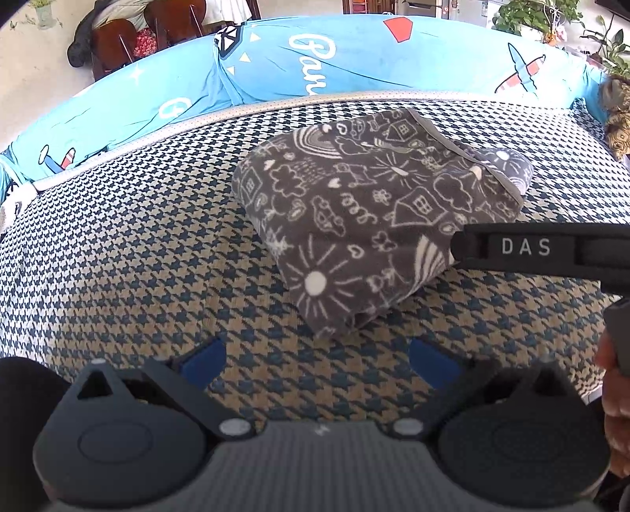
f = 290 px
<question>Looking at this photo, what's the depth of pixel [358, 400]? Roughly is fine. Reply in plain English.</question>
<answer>Its depth is about 18 cm.</answer>
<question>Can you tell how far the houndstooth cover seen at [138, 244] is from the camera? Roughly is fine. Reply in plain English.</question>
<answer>About 28 cm.</answer>
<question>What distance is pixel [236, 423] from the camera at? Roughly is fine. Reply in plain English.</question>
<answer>It's roughly 6 cm from the lens.</answer>
